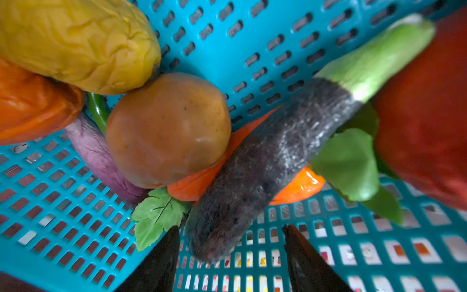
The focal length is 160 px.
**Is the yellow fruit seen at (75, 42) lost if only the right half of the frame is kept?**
yes

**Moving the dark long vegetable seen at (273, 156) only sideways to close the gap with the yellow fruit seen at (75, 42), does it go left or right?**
left

